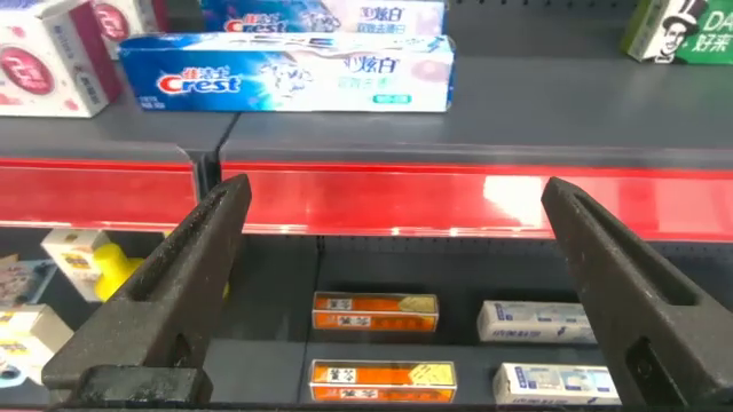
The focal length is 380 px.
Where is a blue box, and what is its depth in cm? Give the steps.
Pixel: (235, 72)
Edge pixels: (126, 71), (451, 73)
Span in pixels = sqrt((451 - 126)^2 + (73 - 71)^2) = 325 px
Physical span: about 17.9 cm
Depth = focal length * physical span / span in pixels = 380 * 17.9 / 325 = 20.9 cm
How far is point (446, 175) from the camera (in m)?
0.197
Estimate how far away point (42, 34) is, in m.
0.178
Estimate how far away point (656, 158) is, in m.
0.210
